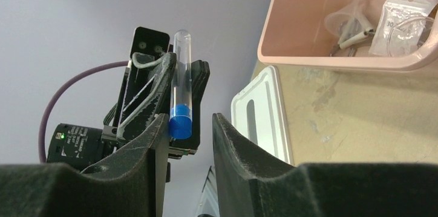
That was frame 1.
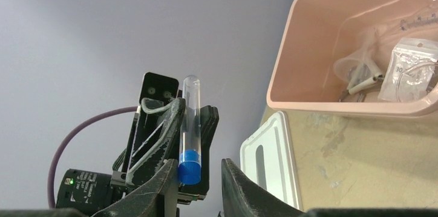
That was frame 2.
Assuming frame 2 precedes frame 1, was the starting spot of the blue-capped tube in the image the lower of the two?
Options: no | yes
yes
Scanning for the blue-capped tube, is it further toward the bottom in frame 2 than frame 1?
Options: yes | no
yes
